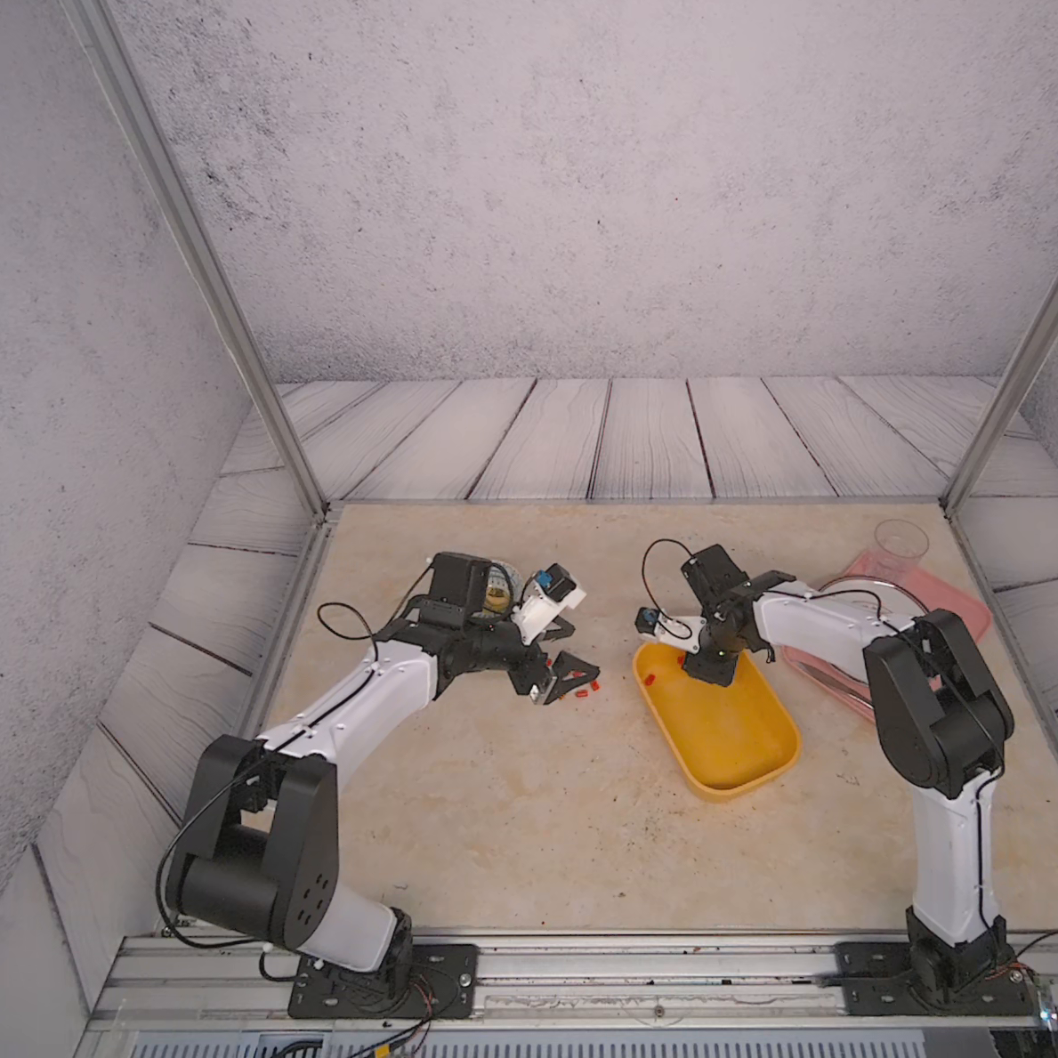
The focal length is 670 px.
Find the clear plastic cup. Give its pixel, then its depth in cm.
(900, 549), 110.4 cm
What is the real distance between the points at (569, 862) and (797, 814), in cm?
30.1
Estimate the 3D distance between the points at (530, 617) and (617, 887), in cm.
35.3
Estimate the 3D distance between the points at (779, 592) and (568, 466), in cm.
58.2
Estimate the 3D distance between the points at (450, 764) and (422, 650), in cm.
35.5
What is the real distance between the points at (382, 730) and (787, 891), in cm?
54.9
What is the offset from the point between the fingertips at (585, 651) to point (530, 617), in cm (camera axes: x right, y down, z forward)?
-6.2, -5.1, -7.7
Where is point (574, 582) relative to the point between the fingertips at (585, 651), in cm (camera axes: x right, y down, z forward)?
-1.2, -9.1, -7.9
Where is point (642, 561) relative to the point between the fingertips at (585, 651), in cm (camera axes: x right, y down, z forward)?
7.4, -11.4, 4.1
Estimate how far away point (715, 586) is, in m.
0.82
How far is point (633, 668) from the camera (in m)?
0.94
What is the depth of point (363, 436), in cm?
116.4
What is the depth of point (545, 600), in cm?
74.9
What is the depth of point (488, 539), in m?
1.19
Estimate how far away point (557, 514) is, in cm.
122.3
